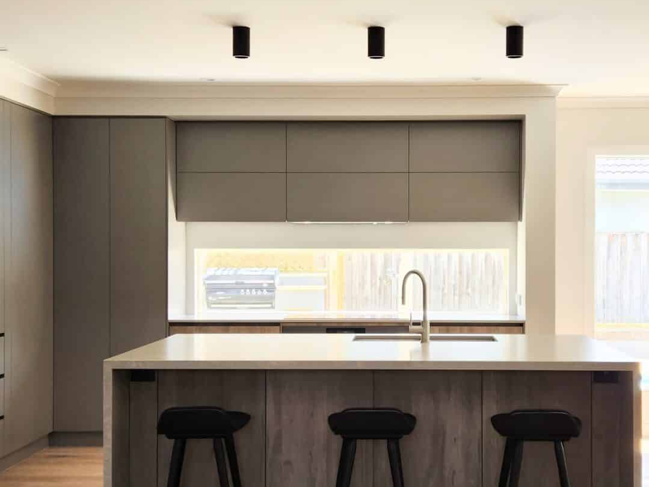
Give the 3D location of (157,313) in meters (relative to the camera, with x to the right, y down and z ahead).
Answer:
(-1.18, 0.50, 6.66)

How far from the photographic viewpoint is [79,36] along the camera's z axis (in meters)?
5.12

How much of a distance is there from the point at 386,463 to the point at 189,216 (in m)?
3.23

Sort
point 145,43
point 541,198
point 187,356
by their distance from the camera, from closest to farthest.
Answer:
point 187,356 < point 145,43 < point 541,198

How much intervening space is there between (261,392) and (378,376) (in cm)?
55

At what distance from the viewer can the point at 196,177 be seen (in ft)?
22.8

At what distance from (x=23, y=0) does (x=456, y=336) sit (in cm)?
276

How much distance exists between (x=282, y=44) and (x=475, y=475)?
258 cm

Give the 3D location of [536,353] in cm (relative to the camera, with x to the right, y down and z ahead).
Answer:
(95, 49, 408)

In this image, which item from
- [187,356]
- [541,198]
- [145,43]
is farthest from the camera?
[541,198]

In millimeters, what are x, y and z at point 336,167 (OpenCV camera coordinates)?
(92, -565, 6850)

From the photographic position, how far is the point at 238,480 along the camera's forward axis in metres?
4.18

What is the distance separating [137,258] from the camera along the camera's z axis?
21.9 feet

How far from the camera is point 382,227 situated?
714 cm

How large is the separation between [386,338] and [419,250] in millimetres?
2382

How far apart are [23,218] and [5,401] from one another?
1.19 meters

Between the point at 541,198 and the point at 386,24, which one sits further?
the point at 541,198

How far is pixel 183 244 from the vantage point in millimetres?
7219

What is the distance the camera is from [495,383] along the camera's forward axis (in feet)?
13.7

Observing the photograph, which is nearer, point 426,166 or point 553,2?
point 553,2

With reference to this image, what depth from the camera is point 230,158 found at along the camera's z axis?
693 cm

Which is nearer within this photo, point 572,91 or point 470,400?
point 470,400

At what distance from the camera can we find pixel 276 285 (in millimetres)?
7207
